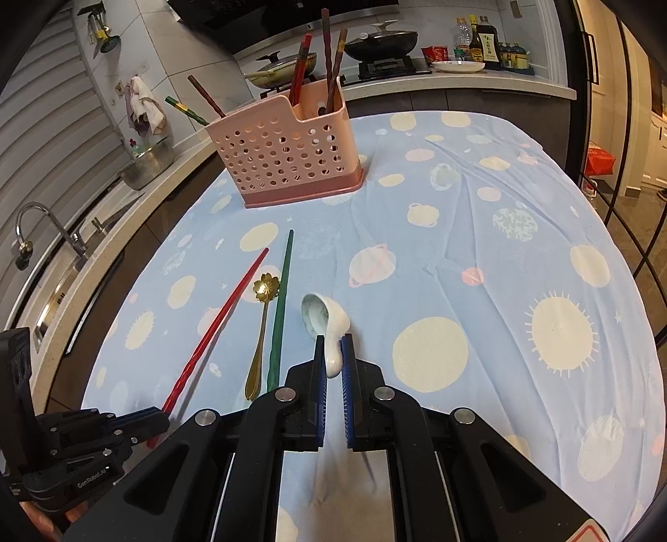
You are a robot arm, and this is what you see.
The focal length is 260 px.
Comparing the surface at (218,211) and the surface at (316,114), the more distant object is the surface at (218,211).
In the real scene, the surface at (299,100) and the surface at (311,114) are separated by 27 mm, point to point.
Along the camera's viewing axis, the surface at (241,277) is 267 mm out.
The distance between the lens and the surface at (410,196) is 277 mm.
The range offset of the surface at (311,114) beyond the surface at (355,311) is 97 mm.
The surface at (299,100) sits 280 mm from the camera.
